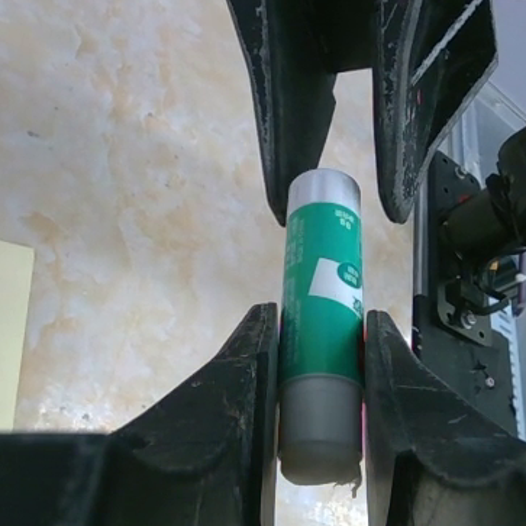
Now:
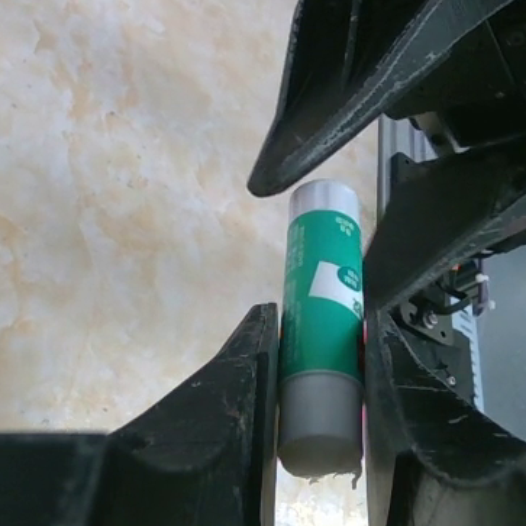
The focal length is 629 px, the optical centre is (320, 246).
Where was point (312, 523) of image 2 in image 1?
[348, 523]
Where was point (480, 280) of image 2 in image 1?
[520, 280]
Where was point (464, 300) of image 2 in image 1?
[503, 301]
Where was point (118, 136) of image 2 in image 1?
[156, 137]
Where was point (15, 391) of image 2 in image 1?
[57, 388]
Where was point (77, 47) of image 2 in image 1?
[117, 50]
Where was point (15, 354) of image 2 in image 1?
[56, 351]
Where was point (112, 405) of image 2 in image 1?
[150, 401]
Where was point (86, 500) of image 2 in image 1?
on the gripper
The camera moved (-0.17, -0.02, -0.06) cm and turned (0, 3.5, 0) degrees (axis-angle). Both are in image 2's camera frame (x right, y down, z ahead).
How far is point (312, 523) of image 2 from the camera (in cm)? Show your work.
In image 1: (348, 523)
Lens distortion: small
Corrected for the turn = (348, 523) rotated by (0, -3.5, 0) degrees = (310, 523)
Shift in x = 310 − 312 = -2 px, too small to triangulate
Depth ≈ 37.4 cm
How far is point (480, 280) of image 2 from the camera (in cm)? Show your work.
In image 1: (520, 280)
Lens distortion: small
Corrected for the turn = (520, 280) rotated by (0, -3.5, 0) degrees = (478, 279)
Shift in x = 478 − 480 = -2 px, too small to triangulate
Depth ≈ 63.0 cm
